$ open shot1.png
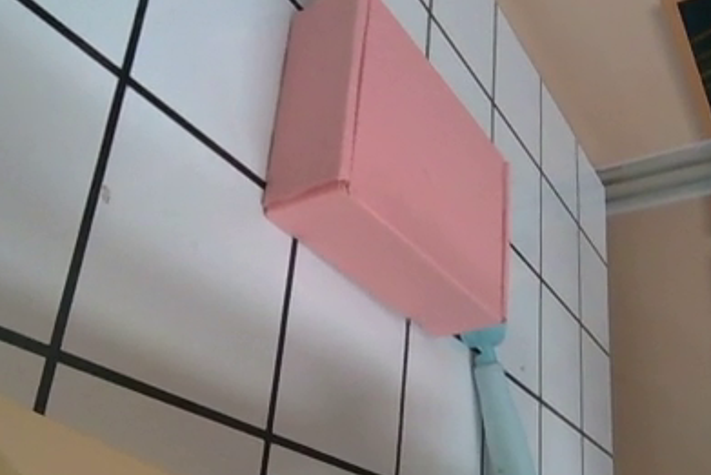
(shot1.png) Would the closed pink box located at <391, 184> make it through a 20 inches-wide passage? Yes
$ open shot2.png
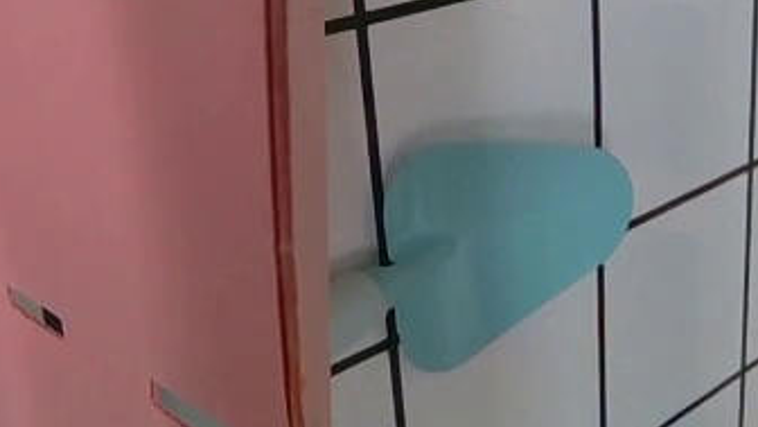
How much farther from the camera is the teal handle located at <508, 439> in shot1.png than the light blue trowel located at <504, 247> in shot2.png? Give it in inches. 6.1
